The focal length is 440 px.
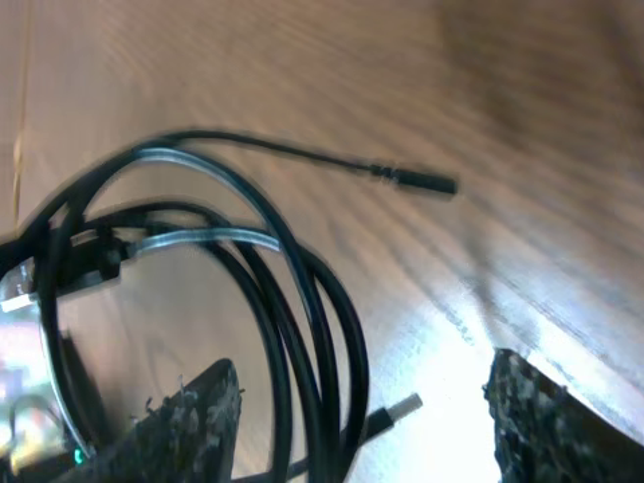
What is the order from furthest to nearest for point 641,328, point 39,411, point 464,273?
point 39,411 > point 464,273 > point 641,328

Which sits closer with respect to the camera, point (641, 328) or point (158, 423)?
point (158, 423)

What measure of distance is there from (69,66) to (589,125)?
637mm

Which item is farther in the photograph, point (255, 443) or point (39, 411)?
point (39, 411)

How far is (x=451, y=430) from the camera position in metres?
0.19

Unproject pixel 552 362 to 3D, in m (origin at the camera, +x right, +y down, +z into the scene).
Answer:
(0.087, 0.046, 0.157)

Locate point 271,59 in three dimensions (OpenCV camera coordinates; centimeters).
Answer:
(-3.1, -11.3, 27.2)

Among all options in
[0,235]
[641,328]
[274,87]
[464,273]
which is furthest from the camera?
[0,235]

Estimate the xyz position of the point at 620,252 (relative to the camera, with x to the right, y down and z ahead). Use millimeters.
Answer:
(101, 4, 139)

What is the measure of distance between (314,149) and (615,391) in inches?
7.12

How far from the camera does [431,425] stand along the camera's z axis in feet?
0.65

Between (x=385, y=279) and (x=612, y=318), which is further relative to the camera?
(x=385, y=279)

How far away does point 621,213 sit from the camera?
0.14m

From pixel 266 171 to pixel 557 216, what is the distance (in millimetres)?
180

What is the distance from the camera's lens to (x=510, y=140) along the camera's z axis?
0.17 meters

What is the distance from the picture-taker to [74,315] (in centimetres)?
62.7

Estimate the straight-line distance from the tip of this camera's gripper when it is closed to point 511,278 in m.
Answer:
0.10

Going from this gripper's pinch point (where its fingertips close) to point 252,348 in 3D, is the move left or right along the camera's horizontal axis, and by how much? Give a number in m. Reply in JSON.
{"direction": "left", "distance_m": 0.054}

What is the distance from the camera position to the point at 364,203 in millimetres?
222

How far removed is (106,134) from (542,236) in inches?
18.81

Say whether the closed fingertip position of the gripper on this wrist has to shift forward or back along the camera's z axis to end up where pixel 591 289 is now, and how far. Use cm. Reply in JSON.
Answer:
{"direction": "forward", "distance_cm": 5.2}

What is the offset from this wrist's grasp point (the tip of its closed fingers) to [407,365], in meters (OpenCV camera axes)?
(0.035, 0.025, 0.113)

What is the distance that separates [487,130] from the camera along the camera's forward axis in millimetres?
171

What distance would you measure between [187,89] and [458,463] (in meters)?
0.32

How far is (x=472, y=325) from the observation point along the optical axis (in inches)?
7.11

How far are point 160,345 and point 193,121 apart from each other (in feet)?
0.69

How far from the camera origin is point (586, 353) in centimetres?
14.8
